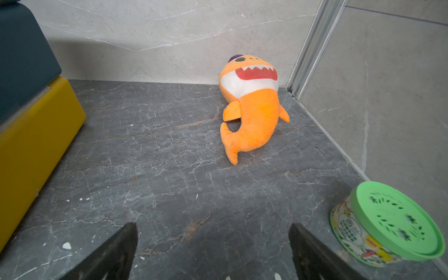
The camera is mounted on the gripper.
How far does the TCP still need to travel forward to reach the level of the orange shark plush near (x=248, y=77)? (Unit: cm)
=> 23.7
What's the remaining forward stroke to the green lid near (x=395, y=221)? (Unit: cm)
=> 4.3
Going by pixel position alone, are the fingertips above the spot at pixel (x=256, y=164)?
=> no
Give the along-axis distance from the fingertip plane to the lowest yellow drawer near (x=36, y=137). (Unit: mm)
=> 98
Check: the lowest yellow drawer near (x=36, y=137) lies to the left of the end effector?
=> yes
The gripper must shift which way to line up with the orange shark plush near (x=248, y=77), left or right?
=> right
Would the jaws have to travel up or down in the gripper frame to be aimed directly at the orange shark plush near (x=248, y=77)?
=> up
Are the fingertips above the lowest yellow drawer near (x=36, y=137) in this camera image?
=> no
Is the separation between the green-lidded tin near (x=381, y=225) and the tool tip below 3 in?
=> no
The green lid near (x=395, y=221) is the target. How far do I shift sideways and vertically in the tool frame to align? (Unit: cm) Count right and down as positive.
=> 16.9, 4.5
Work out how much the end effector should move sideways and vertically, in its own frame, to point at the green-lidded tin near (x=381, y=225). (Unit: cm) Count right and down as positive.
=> 15.0, 4.4
